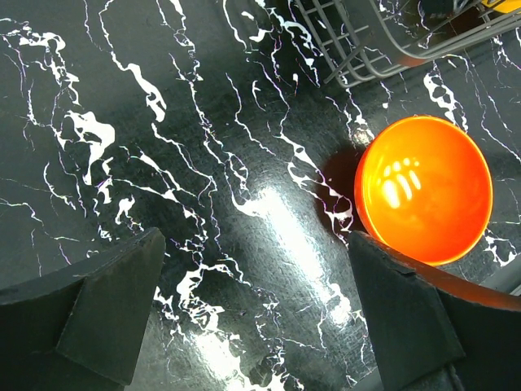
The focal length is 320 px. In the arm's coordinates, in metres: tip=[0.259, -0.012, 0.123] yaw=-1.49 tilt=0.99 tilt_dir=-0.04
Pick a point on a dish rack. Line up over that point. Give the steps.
Dish rack: pixel (408, 41)
Spot straight below the gripper: (233, 237)
Error right in the image: about 0.166 m
Error up in the image: about 0.193 m
Image right, in the arm's axes = (cos(yaw), sin(yaw)) = (cos(-1.49), sin(-1.49)) = (0.081, -0.997)
Image up, in the arm's axes = (-sin(yaw), cos(yaw)) = (0.997, 0.081)
Move = error right * image right + error up * image up = 0.166 * (0.081, -0.997) + 0.193 * (0.997, 0.081) = (0.206, -0.150) m
Target = tip + move = (0.259, -0.012) + (0.206, -0.150) = (0.465, -0.162) m
Length of the move = sqrt(0.206^2 + (-0.150)^2) = 0.255 m
Already lined up (within 0.02 m)? 0.255 >= 0.02, so no
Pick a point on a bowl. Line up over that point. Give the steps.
Bowl: pixel (424, 182)
Spot straight below the gripper: (233, 237)
Error right in the image: about 0.158 m
Error up in the image: about 0.048 m
Image right, in the arm's axes = (cos(yaw), sin(yaw)) = (cos(-1.49), sin(-1.49)) = (0.081, -0.997)
Image up, in the arm's axes = (-sin(yaw), cos(yaw)) = (0.997, 0.081)
Move = error right * image right + error up * image up = 0.158 * (0.081, -0.997) + 0.048 * (0.997, 0.081) = (0.061, -0.154) m
Target = tip + move = (0.259, -0.012) + (0.061, -0.154) = (0.320, -0.166) m
Length of the move = sqrt(0.061^2 + (-0.154)^2) = 0.166 m
Already lined up (within 0.02 m)? 0.166 >= 0.02, so no
